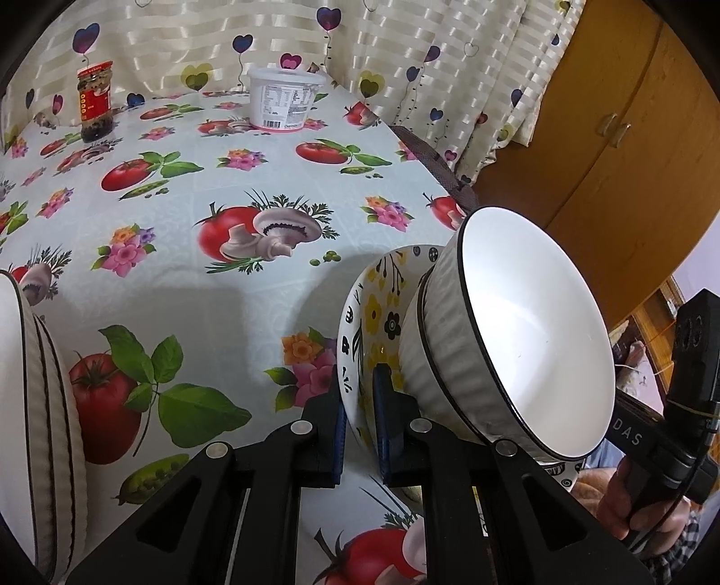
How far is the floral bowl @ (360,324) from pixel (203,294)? Approximately 11.0 cm
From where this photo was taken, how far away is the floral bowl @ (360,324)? Approximately 12.5 cm
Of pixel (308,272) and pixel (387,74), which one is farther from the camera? Pixel (387,74)
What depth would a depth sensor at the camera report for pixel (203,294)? Approximately 16.2 cm
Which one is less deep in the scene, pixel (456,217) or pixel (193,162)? Pixel (193,162)
